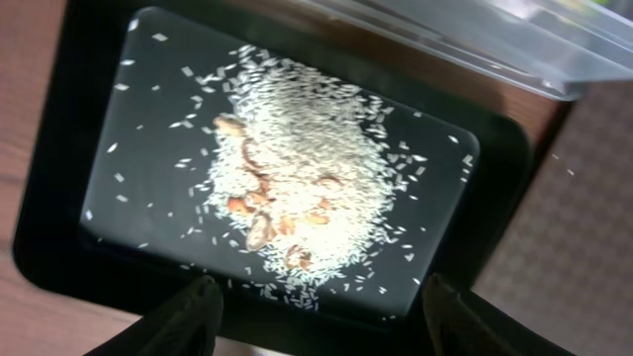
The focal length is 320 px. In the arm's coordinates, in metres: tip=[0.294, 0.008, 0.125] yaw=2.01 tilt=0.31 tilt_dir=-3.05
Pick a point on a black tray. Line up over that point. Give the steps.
Black tray: pixel (126, 280)
Spot straight below the gripper: (297, 197)
Gap right in the image ~ -0.115 m
Gap up in the image ~ -0.056 m
Image right, in the arm's axes = (cos(yaw), sin(yaw)) = (cos(2.01), sin(2.01)) = (-0.425, 0.905)
Image up, in the arm's axes = (-sin(yaw), cos(yaw)) = (-0.905, -0.425)
Move = gap right * image right + gap up * image up = -0.115 * (-0.425, 0.905) + (-0.056) * (-0.905, -0.425) = (0.100, -0.080) m
Target = tip + move = (0.294, 0.008) + (0.100, -0.080) = (0.394, -0.072) m
Length of the move = sqrt(0.100**2 + (-0.080)**2) = 0.128 m
Lined up before the move (within 0.02 m)? 0.128 >= 0.02, so no
